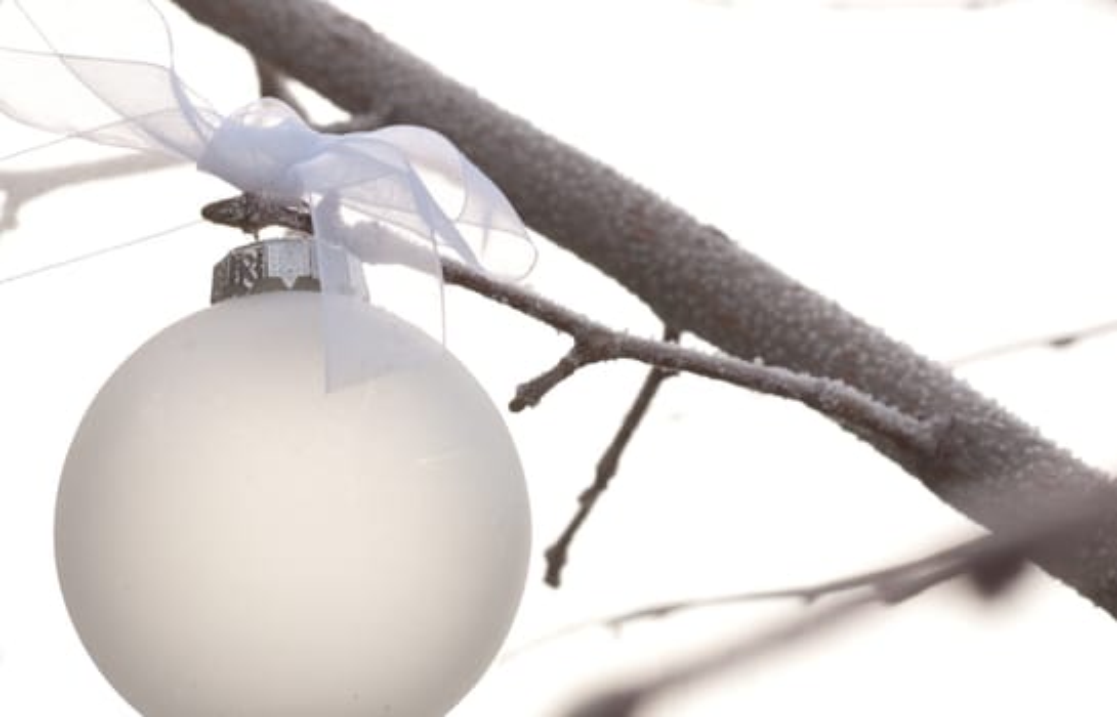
How big is the metal ornament cap near (277, 271) along its longest side, in inches? Reply in plain English.
I make the metal ornament cap near (277, 271) about 0.9 inches.
real length of the thin twig near (634, 349), in inches? Reply in plain English.
It comes to about 4.8 inches.
Before I do anything, I need to know how wide the ribbon tail near (353, 300) is. (in inches) Reply in plain English.
roughly 0.7 inches
distance from camera to the ribbon tail near (353, 300), in inches? Reply in plain English.
It's 13.5 inches away.
How far is the thin twig near (634, 349) from where the picture was taken, in inches? Reply in plain English.
15.2 inches, roughly.
The metal ornament cap near (277, 271) — depth, in inches? Reply in plain English.
I'd say 14.0 inches.
